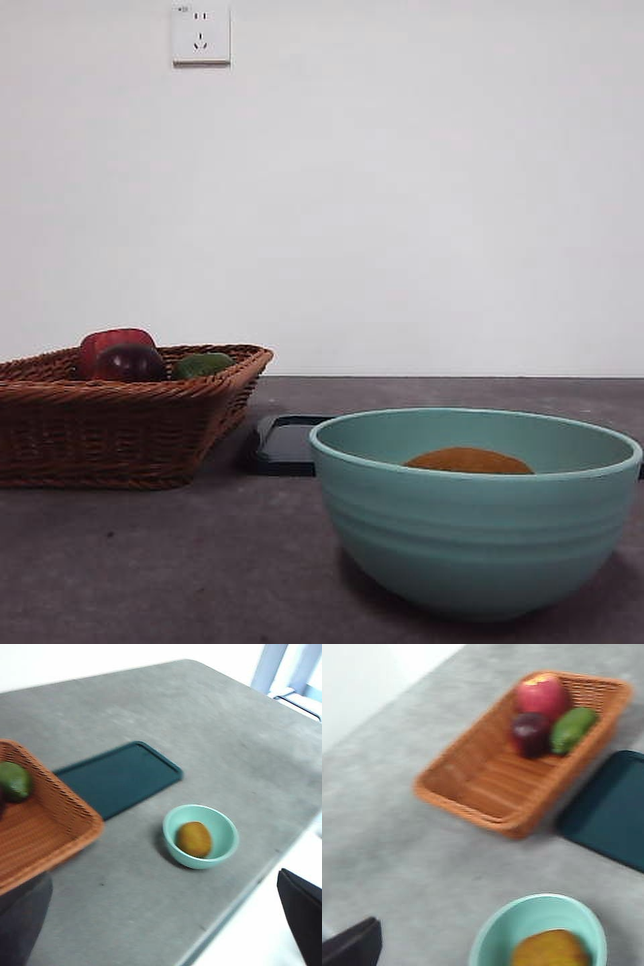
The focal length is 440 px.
Compare the depth of the point at [573, 868] and the point at [565, 909]; which is closer to the camera?
Answer:
point at [565, 909]
I need to know which of the point at [484, 730] and the point at [362, 763] is farther from the camera.
Answer:
point at [362, 763]
distance camera the point at [630, 704]
Report lengths in m.
Answer:
0.655
How far off is the point at [362, 763] from the point at [573, 868] in m?
Answer:
0.460
